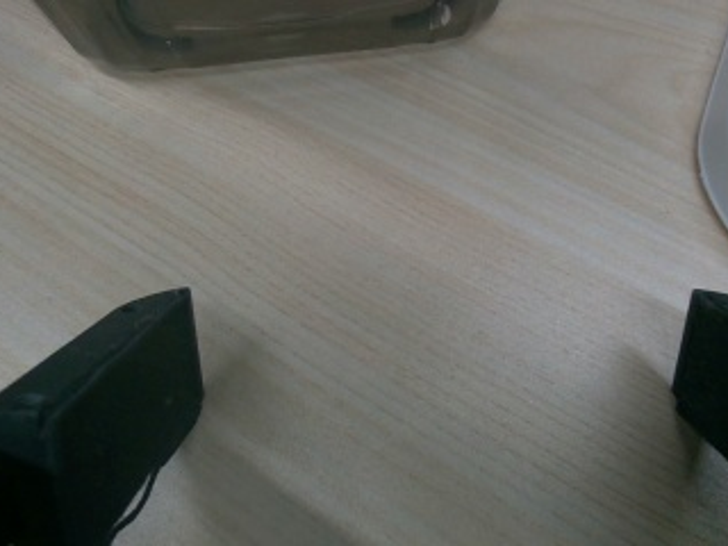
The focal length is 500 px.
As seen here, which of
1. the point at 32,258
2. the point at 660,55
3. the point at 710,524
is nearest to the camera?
the point at 710,524

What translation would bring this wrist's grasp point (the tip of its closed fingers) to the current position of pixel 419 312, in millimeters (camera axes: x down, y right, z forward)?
(2, -4, -8)

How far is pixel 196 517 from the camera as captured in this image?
0.088m

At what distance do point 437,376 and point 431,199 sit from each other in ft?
0.140

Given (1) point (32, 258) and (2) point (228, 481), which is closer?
(2) point (228, 481)

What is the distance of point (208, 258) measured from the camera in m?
0.113

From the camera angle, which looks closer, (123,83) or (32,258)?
(32,258)

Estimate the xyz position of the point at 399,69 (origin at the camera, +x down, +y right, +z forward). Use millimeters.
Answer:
(-57, 10, 137)

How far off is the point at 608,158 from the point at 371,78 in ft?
0.216

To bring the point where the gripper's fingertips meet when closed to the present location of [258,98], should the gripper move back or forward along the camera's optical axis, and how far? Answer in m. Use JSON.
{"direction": "forward", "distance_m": 0.022}

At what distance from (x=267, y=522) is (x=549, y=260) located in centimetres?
7.7

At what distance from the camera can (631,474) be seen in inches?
3.43

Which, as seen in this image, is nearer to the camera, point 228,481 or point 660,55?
point 228,481

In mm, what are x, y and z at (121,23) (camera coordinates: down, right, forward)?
(-59, -57, 120)

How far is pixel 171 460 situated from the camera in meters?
0.093

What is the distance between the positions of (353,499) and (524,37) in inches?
5.14

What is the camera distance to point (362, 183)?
4.72 inches

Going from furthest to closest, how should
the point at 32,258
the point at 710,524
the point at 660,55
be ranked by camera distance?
the point at 660,55
the point at 32,258
the point at 710,524

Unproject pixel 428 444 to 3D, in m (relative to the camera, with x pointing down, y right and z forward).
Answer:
(0.032, 0.012, 0.092)

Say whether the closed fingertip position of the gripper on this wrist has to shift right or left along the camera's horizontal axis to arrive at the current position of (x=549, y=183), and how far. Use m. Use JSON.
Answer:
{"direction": "right", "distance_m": 0.029}

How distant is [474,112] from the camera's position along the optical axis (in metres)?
0.129

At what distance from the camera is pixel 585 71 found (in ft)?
0.438

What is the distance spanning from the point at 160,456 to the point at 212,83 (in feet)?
0.336

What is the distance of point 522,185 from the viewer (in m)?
0.117

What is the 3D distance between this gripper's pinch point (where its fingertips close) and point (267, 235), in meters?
0.040

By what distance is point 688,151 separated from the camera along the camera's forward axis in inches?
4.71

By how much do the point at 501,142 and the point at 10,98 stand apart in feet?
0.432
